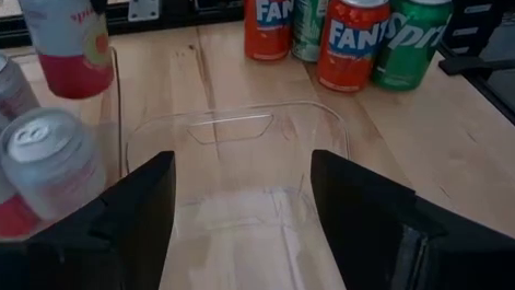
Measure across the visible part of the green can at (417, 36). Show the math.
Actual size ≈ 5.7 cm
Endpoints: (387, 29), (438, 42)
Size in the image = √((438 - 387)² + (42 - 29)²) = 53 px
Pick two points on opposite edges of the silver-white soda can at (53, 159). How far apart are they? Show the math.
Actual size ≈ 6.6 cm
Endpoints: (13, 183), (92, 137)
Size in the image = √((92 - 13)² + (183 - 137)²) = 91 px
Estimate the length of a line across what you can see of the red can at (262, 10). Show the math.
Actual size ≈ 5.8 cm
Endpoints: (245, 9), (291, 12)
Size in the image = √((291 - 245)² + (12 - 9)²) = 46 px
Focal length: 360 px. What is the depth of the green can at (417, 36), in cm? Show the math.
Depth = focal length × actual size / size in the image = 360 × 5.7 / 53 = 38.7 cm
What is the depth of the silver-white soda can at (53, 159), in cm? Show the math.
Depth = focal length × actual size / size in the image = 360 × 6.6 / 91 = 26.1 cm
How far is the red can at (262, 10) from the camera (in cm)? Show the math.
Depth = focal length × actual size / size in the image = 360 × 5.8 / 46 = 45.4 cm
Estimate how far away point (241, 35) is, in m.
0.557
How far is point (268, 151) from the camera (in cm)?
39.2
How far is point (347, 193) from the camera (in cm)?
8.2
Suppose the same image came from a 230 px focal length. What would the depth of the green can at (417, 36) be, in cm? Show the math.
Depth = focal length × actual size / size in the image = 230 × 5.7 / 53 = 24.7 cm
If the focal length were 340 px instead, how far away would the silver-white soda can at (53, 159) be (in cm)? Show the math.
Depth = focal length × actual size / size in the image = 340 × 6.6 / 91 = 24.7 cm
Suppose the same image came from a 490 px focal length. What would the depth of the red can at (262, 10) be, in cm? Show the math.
Depth = focal length × actual size / size in the image = 490 × 5.8 / 46 = 61.8 cm
